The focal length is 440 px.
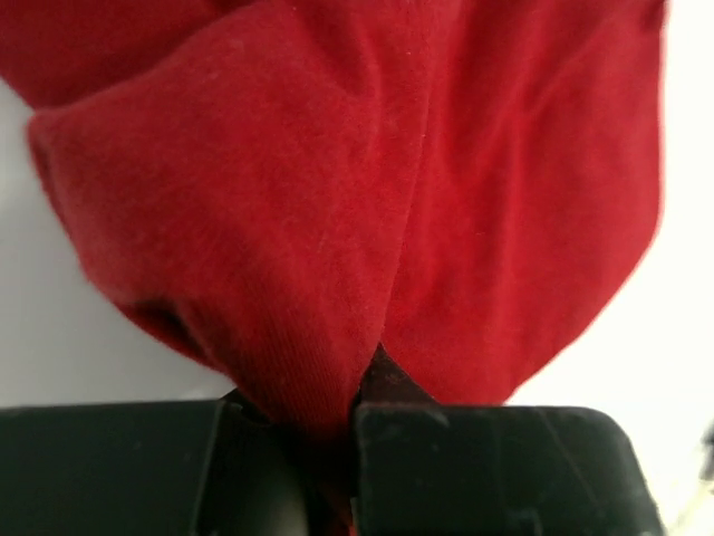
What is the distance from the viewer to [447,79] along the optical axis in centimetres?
16.1

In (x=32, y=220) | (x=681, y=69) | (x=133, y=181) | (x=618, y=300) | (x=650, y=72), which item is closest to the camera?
(x=133, y=181)

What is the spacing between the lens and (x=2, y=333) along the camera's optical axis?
107 millimetres

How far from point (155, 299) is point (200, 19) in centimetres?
7.1

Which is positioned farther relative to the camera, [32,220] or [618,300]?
[618,300]

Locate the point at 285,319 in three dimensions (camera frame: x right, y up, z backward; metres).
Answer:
(-0.014, -0.009, -0.082)

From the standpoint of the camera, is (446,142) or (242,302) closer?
(242,302)

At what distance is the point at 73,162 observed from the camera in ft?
0.278

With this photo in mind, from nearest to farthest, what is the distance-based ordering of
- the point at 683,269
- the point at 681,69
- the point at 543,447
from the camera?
the point at 543,447
the point at 681,69
the point at 683,269

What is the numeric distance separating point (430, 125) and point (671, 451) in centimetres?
54.1

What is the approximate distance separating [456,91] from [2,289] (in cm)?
15.5

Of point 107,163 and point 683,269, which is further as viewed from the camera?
point 683,269

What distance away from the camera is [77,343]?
117 mm

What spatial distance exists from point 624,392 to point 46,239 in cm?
40.8

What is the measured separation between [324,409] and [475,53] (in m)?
0.144

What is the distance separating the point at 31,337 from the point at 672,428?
22.78 inches

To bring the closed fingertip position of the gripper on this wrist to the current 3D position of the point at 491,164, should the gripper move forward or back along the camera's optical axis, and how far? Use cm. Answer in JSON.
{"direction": "forward", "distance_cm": 3.3}

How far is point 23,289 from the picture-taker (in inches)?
4.22

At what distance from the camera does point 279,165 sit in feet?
0.322

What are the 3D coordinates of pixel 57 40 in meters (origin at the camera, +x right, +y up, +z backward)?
(-0.067, 0.052, -0.096)

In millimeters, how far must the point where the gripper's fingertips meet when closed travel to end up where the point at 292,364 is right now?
70

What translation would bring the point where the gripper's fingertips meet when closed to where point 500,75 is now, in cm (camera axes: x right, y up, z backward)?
(5.9, 9.2, -1.5)

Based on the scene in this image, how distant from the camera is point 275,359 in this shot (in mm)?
80

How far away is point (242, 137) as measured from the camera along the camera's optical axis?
0.095 meters

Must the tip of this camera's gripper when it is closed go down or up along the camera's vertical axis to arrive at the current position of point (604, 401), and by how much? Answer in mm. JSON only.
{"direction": "down", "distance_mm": 84}

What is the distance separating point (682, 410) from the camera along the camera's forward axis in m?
0.476

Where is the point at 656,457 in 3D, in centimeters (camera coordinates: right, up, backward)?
(32.3, -19.9, -47.0)
